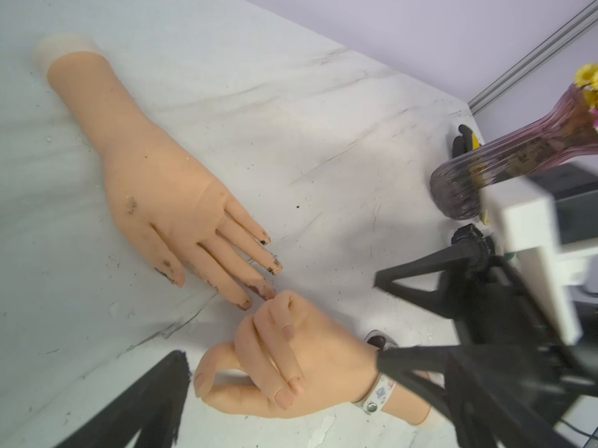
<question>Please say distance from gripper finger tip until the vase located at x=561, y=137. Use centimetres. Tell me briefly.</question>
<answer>That's about 41.8 centimetres.</answer>
